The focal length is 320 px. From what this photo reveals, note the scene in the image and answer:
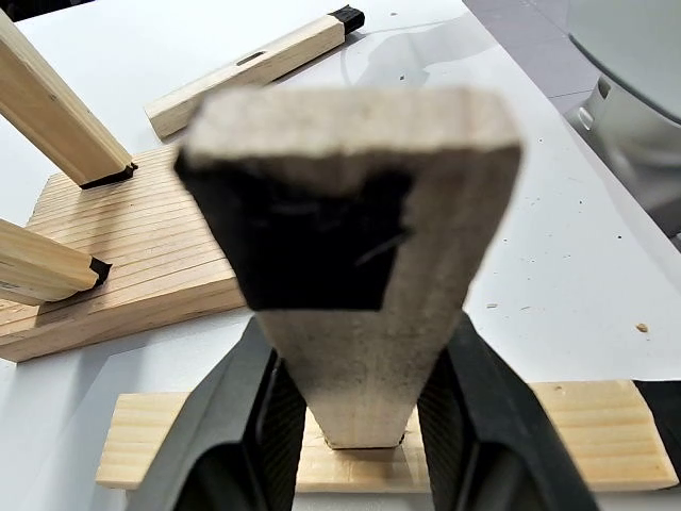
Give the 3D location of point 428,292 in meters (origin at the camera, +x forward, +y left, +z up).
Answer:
(0.046, -0.011, -0.002)

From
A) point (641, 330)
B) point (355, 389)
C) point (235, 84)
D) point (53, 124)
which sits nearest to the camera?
point (355, 389)

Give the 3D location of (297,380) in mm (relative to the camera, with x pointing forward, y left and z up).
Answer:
(65, 11, -21)

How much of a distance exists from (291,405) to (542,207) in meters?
0.20

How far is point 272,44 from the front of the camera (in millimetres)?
317

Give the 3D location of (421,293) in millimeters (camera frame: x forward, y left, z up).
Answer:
(46, -10, -2)

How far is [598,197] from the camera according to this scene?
0.20 meters

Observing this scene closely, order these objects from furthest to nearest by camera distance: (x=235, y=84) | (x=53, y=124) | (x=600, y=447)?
(x=235, y=84)
(x=53, y=124)
(x=600, y=447)

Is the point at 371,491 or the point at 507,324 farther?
the point at 507,324

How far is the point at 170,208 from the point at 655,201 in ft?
1.05

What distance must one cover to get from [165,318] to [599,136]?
12.10 inches

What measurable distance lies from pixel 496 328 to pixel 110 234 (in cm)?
22.8

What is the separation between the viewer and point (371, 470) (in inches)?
4.70

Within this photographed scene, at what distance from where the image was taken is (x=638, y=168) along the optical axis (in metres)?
0.21

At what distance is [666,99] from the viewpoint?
16.7 centimetres

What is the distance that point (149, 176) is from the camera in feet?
0.74

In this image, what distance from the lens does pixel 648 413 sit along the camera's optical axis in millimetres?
123

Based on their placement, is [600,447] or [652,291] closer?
[600,447]

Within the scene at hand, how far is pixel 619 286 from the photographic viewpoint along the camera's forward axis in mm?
165

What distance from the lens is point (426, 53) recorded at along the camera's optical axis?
31.9cm

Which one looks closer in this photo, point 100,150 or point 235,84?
point 100,150

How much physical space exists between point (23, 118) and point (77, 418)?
17.4cm

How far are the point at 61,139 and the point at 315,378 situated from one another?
0.799ft
